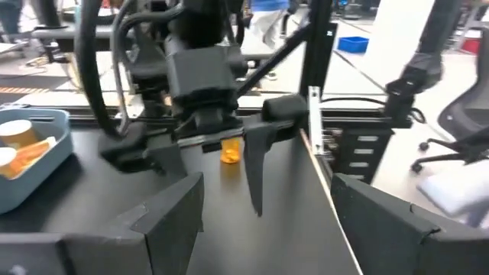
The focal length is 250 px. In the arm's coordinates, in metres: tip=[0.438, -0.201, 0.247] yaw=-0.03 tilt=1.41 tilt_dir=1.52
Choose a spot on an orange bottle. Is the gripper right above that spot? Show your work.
Orange bottle: pixel (230, 152)
Spot straight below the gripper: below the image
Gap right in the image ≈ -0.024 m
Gap up in the image ≈ 0.313 m
Image right, in the arm's axes = (cos(yaw), sin(yaw)) = (cos(-0.03), sin(-0.03)) = (1.000, -0.030)
Image up, in the arm's axes = (-sin(yaw), cos(yaw)) = (0.030, 1.000)
Move = gap right × image right + gap up × image up = -0.024 × (1.000, -0.030) + 0.313 × (0.030, 1.000) = (-0.015, 0.314) m
Target = tip + move = (0.438, -0.201) + (-0.015, 0.314) = (0.423, 0.113) m
Length of the move = √((-0.015)² + 0.314²) = 0.314 m
Lined up (within 0.02 m)? 0.314 ≥ 0.02, so no
